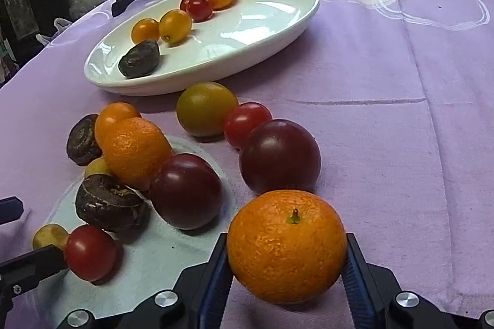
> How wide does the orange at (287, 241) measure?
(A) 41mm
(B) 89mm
A
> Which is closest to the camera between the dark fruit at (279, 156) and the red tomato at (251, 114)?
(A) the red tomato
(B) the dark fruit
B
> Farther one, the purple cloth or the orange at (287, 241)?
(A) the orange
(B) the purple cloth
B
